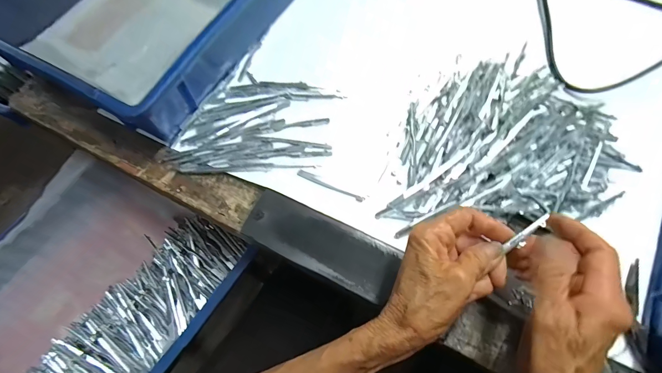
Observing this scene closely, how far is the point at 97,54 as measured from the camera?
1.335 feet

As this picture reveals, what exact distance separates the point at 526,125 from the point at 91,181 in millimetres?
578

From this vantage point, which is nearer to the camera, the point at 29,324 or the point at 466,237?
the point at 466,237

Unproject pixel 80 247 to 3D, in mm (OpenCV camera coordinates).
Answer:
(-387, 94, 502)

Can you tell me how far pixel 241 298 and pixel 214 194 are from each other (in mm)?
190

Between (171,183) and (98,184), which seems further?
(98,184)

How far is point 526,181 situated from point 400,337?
224 mm

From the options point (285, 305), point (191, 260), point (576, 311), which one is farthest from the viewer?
point (285, 305)

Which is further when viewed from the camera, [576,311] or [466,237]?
[466,237]

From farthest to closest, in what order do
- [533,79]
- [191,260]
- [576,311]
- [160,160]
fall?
[191,260]
[533,79]
[160,160]
[576,311]

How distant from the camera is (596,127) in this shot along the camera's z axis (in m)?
0.38

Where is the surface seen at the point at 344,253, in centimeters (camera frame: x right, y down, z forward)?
(1.3, 6.4, 31.3)

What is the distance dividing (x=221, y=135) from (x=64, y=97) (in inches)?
7.73

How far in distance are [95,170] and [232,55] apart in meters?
0.26

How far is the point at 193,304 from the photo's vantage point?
1.415ft

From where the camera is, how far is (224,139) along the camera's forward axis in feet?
1.22

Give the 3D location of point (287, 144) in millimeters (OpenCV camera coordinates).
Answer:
(-49, -48, 370)

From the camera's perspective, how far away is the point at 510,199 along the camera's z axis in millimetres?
339

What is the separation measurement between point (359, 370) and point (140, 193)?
1.414ft

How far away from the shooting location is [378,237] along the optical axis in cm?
32.3

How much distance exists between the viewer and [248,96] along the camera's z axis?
1.285 ft

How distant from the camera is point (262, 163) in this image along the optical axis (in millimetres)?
355

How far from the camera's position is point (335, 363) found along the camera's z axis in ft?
0.74
